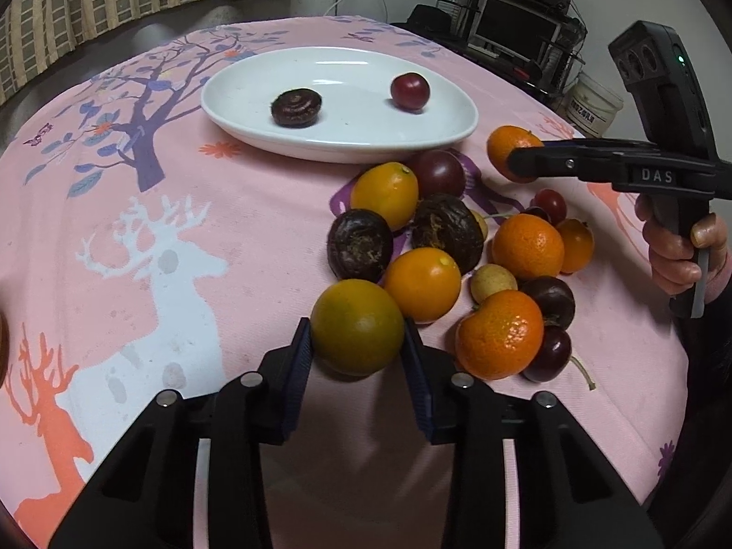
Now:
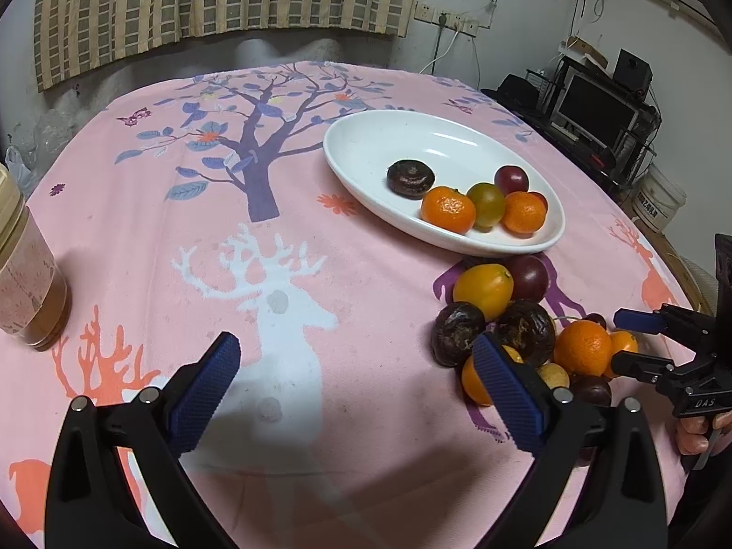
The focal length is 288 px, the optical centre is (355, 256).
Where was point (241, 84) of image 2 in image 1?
[134, 70]
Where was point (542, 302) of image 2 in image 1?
[464, 199]
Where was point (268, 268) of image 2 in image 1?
[156, 231]
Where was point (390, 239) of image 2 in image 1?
[276, 168]
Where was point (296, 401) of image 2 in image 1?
[197, 360]
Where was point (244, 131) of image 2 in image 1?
[134, 111]
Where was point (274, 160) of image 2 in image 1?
[160, 127]
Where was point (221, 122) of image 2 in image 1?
[113, 111]
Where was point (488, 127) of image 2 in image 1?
[390, 49]
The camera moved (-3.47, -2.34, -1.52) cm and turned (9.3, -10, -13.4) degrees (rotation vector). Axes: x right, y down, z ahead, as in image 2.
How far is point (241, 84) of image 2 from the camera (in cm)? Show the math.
Match in image 1: (134, 70)
Lens distortion: too large to triangulate
Estimated depth ≈ 43.5 cm
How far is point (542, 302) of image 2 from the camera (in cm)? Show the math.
Match in image 1: (464, 199)
Lens distortion: too large to triangulate
Estimated depth ≈ 20.0 cm
